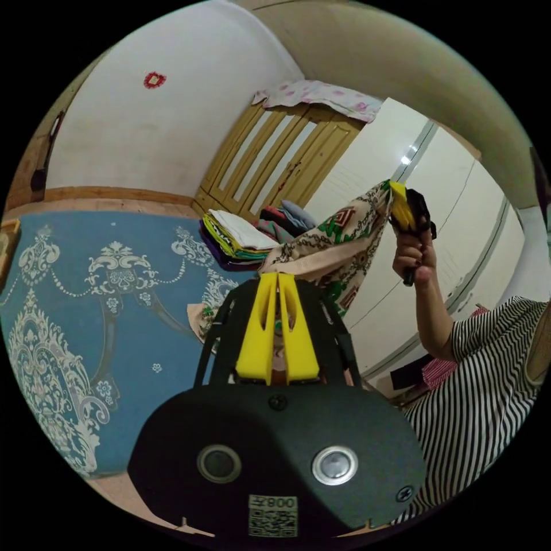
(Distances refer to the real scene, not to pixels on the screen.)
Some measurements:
### What distance separates the spot at pixel column 236, row 200 from the spot at pixel column 224, row 293?
The direct distance between the spot at pixel column 236, row 200 and the spot at pixel column 224, row 293 works out to 1.76 metres.

### Can you tell me whether the spot at pixel column 178, row 155 or the spot at pixel column 163, row 398 is closer to the camera?
Of the spot at pixel column 163, row 398 and the spot at pixel column 178, row 155, the one nearer the lens is the spot at pixel column 163, row 398.

### how far between the spot at pixel column 187, row 325 and the spot at pixel column 178, row 155
Taking depth into account, the spot at pixel column 187, row 325 and the spot at pixel column 178, row 155 are 2.39 metres apart.

### which is deeper the spot at pixel column 224, row 293 or the spot at pixel column 187, row 325
For the spot at pixel column 224, row 293 versus the spot at pixel column 187, row 325, the deeper object is the spot at pixel column 224, row 293.

### I'm wondering how far the spot at pixel column 223, row 158 is from the spot at pixel column 250, row 216.
The distance separating the spot at pixel column 250, row 216 and the spot at pixel column 223, row 158 is roughly 1.10 metres.

### camera to the spot at pixel column 223, row 158 distance pls
The spot at pixel column 223, row 158 lies at roughly 1.92 metres from the camera.

### Has the spot at pixel column 250, row 216 got more than 1 metre of space between it and the camera? Return a boolean.
True

### Is the spot at pixel column 236, row 200 less than 5 metres away from where the picture was taken? Return a boolean.
True

